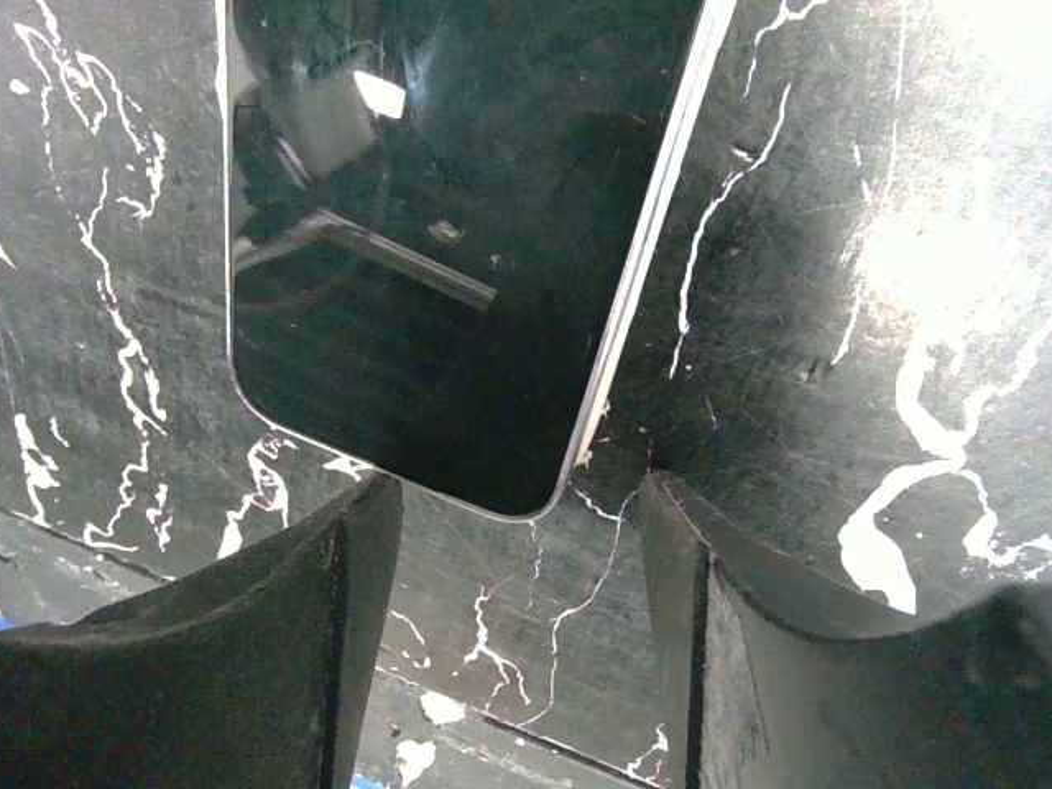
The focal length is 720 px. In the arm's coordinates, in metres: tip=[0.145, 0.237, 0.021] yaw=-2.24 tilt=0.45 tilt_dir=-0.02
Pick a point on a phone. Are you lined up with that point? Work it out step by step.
Phone: at (431, 249)
Going straight down, the gripper lands at: (517, 486)
Gap right in the picture ≈ -0.008 m
Gap up in the picture ≈ 0.054 m
Picture right, in the arm's axes = (cos(yaw), sin(yaw)) = (cos(-2.24), sin(-2.24)) = (-0.620, -0.784)
Picture up, in the arm's axes = (-sin(yaw), cos(yaw)) = (0.784, -0.620)
Move = gap right · picture right + gap up · picture up = -0.008 · (-0.620, -0.784) + 0.054 · (0.784, -0.620) = (0.047, -0.027) m
Target = tip + move = (0.145, 0.237) + (0.047, -0.027) = (0.192, 0.210) m
Distance to move = √(0.047² + (-0.027)²) = 0.054 m
Lined up (within 0.02 m)? 0.054 ≥ 0.02, so no
